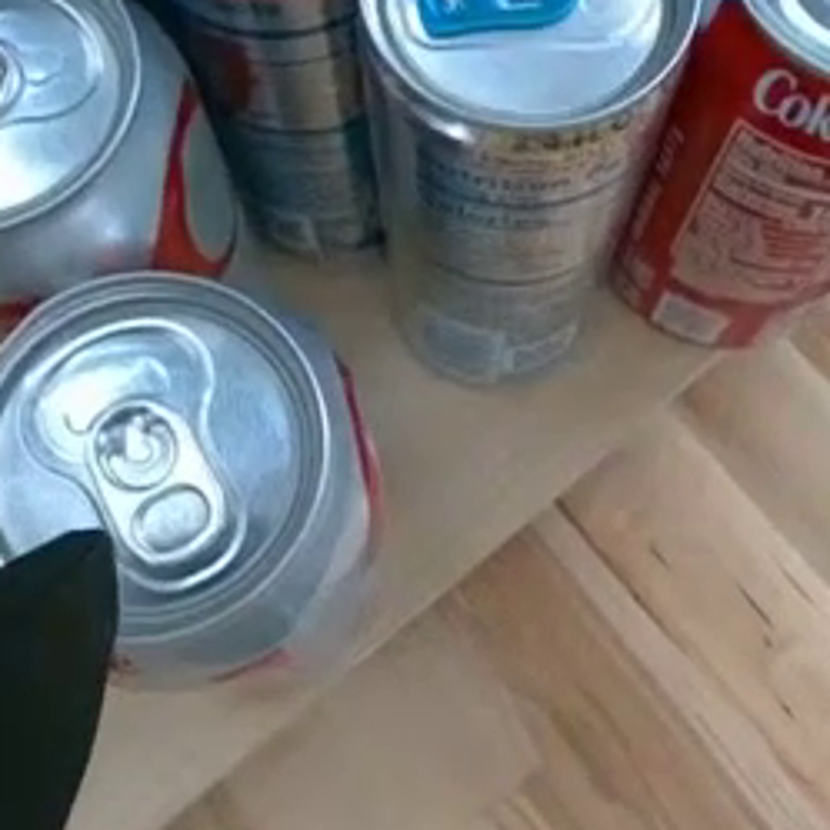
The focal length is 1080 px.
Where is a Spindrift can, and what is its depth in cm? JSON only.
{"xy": [11, 141], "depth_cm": 17.0}
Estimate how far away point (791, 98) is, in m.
0.179
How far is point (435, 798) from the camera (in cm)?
29.8
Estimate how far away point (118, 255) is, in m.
0.178
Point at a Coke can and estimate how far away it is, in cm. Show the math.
Pixel: (161, 428)
Edges: (166, 275), (166, 685)
Apparent size = 685 - 275 = 410 px
True size: about 6.0 cm
Depth = focal length * true size / apparent size = 1080 * 6.0 / 410 = 15.8 cm
